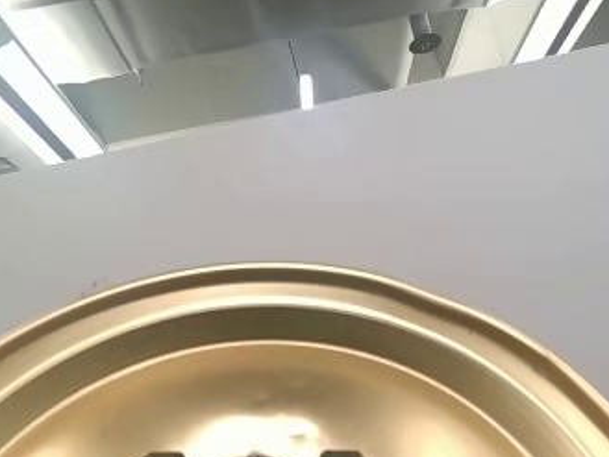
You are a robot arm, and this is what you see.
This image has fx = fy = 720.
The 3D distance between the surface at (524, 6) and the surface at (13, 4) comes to 185 cm.
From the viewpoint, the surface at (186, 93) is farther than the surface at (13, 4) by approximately 85 cm.
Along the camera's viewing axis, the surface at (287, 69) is 321 cm out.
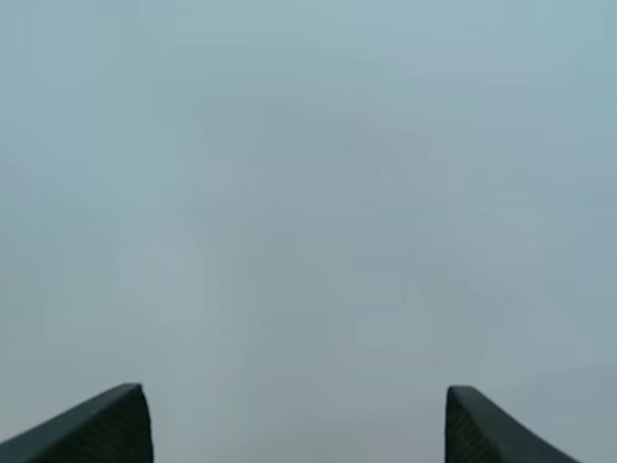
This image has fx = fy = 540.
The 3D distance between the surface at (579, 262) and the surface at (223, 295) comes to 21 cm.
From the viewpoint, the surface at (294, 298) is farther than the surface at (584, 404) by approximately 6 cm.
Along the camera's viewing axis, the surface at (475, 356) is 28 cm out.
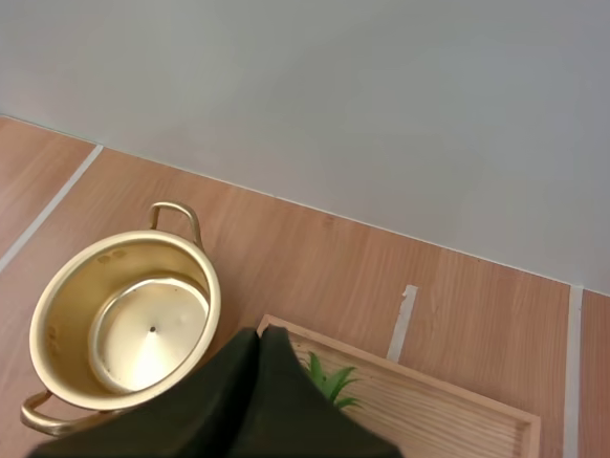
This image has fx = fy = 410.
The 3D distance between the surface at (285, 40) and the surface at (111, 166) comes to 35 cm.
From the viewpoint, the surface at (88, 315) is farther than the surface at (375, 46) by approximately 13 cm.
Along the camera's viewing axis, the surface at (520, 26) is 23 cm out.
